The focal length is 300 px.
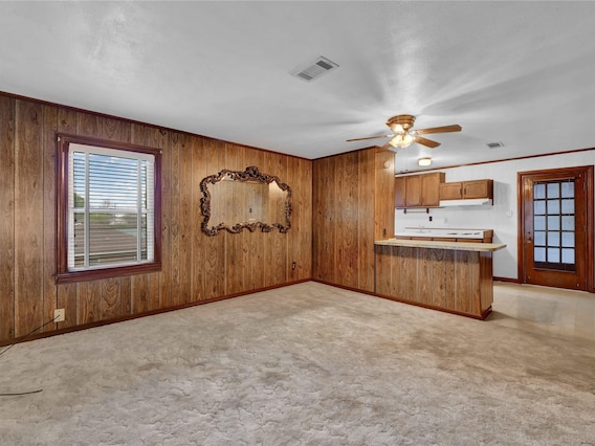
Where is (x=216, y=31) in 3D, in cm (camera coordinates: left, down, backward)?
(53, -125, -198)

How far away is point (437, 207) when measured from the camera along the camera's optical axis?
6.75 meters

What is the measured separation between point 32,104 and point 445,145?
17.3 feet

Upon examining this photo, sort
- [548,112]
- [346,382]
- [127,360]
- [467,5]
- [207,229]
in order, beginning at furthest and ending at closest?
[207,229]
[548,112]
[127,360]
[346,382]
[467,5]

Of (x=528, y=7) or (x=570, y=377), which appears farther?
(x=570, y=377)

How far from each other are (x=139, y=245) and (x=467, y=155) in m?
5.57

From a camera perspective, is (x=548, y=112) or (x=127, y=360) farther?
(x=548, y=112)

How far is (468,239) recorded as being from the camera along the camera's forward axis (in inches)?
231

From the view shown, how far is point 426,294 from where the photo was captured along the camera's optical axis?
13.5ft

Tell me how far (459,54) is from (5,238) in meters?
4.32

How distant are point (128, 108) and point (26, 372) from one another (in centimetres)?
262

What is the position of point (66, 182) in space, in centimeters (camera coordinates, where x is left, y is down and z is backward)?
(249, -43, -331)

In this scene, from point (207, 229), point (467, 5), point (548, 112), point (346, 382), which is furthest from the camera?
point (207, 229)

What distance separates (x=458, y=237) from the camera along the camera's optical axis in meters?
5.99

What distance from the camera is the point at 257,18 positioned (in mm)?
1827

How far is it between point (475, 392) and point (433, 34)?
2462 millimetres

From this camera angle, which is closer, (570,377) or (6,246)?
(570,377)

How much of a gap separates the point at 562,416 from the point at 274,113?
351 centimetres

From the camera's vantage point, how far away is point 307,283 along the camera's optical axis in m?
5.65

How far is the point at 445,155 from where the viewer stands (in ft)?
17.7

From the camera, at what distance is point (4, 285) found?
9.84 ft

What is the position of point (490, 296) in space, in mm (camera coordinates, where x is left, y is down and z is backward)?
(-2599, 992, -3932)

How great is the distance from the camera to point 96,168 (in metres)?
3.51
